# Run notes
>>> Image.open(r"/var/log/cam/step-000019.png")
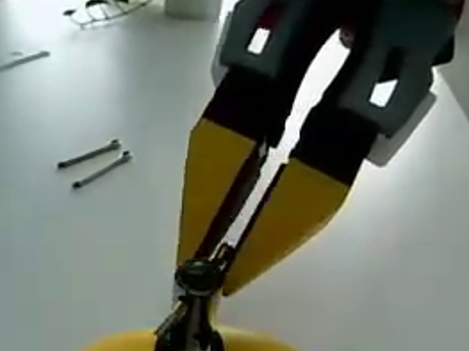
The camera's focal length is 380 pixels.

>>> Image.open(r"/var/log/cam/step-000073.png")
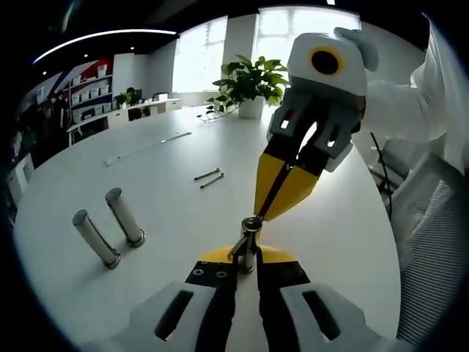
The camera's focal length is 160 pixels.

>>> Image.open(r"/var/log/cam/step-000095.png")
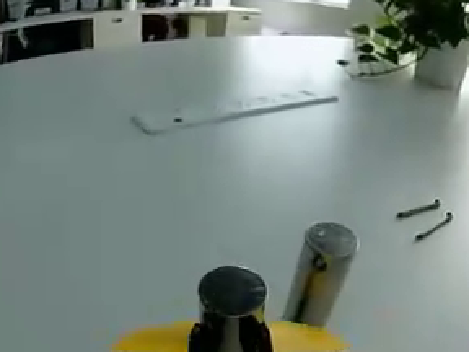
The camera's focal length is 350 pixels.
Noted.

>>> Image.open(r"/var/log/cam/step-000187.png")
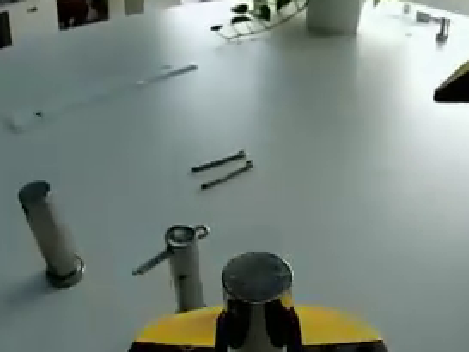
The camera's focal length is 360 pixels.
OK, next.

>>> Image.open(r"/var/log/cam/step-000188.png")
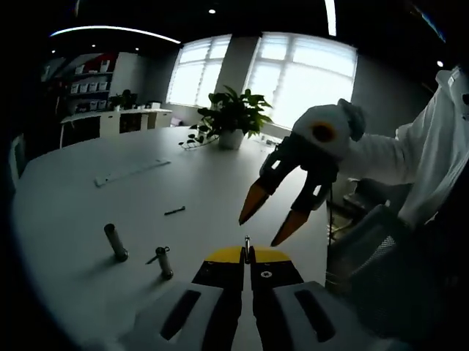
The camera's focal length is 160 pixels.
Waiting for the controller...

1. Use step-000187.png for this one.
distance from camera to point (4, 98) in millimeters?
466 mm
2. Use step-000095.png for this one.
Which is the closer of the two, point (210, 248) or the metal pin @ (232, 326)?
the metal pin @ (232, 326)
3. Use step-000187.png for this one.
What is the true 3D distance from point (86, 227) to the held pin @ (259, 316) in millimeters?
186 mm
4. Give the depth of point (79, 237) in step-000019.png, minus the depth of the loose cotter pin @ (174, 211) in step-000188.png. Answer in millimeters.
-125 mm
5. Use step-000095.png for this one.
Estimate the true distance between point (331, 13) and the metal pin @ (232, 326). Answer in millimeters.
3302 mm
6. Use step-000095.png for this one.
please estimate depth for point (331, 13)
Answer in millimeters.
2868 mm
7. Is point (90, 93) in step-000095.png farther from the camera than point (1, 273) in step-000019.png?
yes
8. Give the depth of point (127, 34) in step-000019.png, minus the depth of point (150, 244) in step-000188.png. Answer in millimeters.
356 mm
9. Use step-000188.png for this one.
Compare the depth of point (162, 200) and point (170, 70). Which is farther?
point (170, 70)
